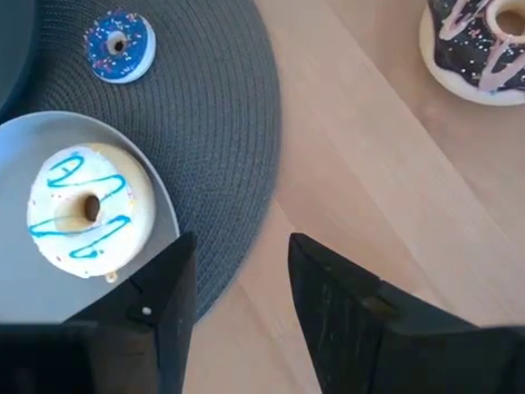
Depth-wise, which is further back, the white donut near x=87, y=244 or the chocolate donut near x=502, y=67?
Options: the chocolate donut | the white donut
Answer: the white donut
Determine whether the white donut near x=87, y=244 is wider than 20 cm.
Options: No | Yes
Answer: No
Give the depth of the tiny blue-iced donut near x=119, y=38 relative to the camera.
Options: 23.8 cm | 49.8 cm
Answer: 23.8 cm
